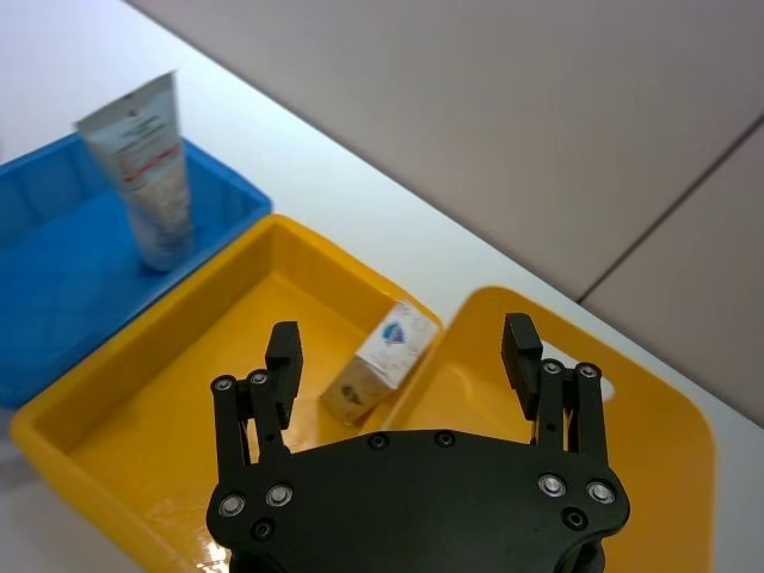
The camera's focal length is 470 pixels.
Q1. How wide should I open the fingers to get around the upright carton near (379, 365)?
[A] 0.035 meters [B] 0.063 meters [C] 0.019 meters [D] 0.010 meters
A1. A

